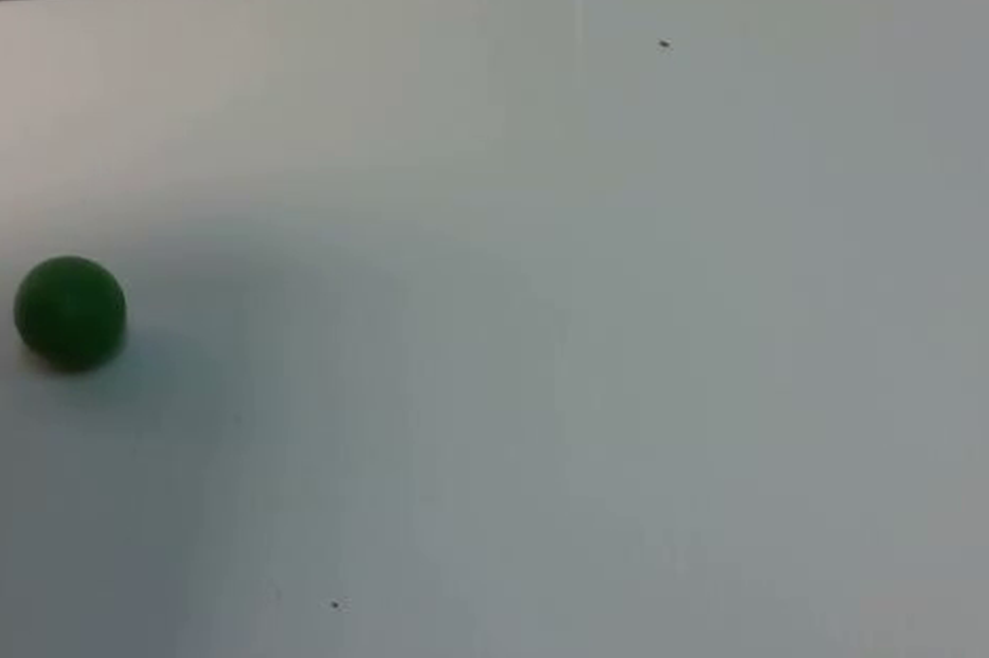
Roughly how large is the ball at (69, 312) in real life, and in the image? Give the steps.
Actual span: about 4.7 cm
Opposite edges: (69, 257), (69, 373)
Span in pixels = 373 - 257 = 116 px
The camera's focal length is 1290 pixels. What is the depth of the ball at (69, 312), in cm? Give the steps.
Distance from the camera = focal length * actual span / span in pixels = 1290 * 4.7 / 116 = 52.3 cm
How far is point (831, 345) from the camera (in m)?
0.51
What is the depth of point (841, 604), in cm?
43.1
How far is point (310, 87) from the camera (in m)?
0.65
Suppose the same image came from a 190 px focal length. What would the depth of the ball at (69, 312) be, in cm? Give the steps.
Distance from the camera = focal length * actual span / span in pixels = 190 * 4.7 / 116 = 7.7 cm
